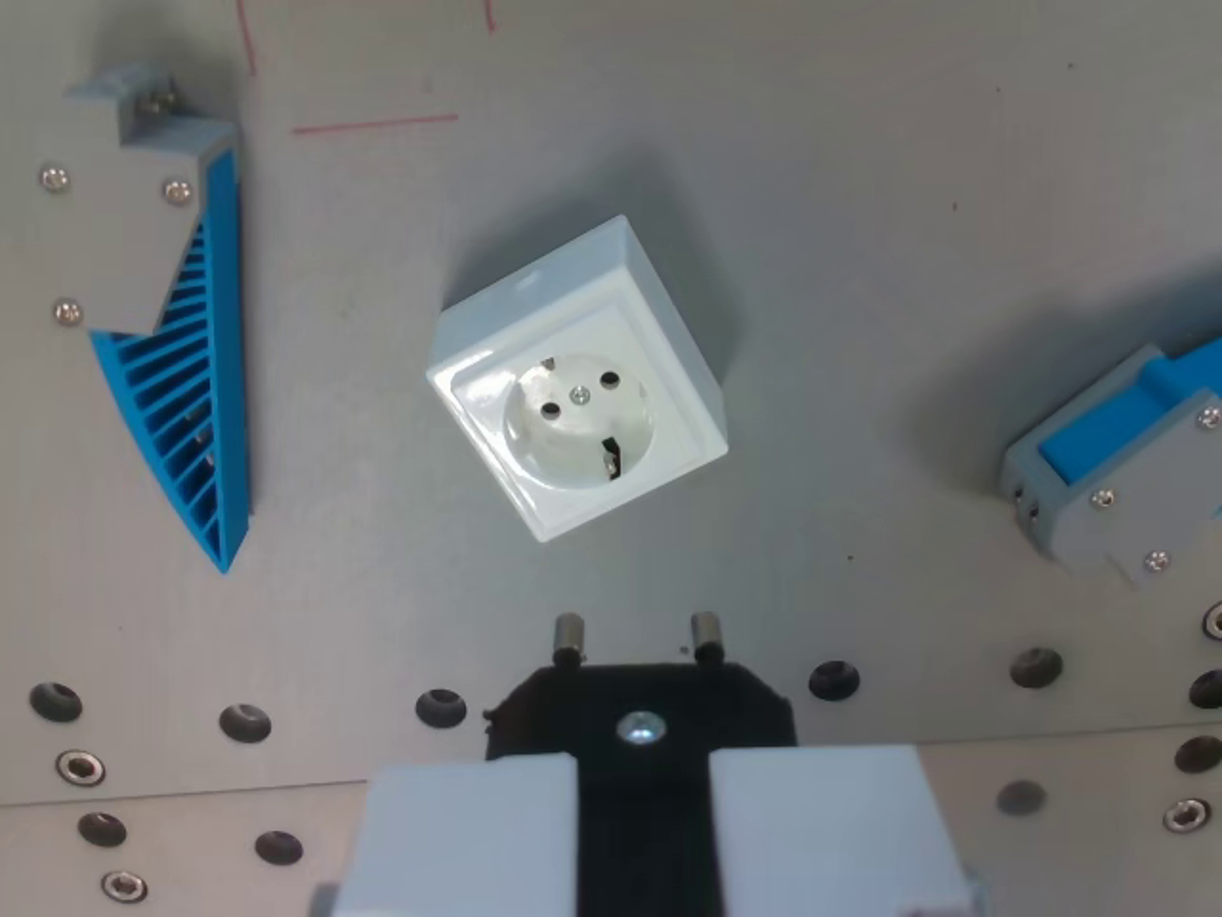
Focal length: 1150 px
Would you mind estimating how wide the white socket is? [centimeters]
about 6.7 centimetres

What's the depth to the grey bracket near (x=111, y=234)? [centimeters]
about 29.2 centimetres

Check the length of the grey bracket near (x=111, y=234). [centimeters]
about 6.5 centimetres

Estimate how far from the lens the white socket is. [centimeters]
about 31.5 centimetres

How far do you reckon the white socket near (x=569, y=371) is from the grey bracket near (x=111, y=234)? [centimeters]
about 12.0 centimetres

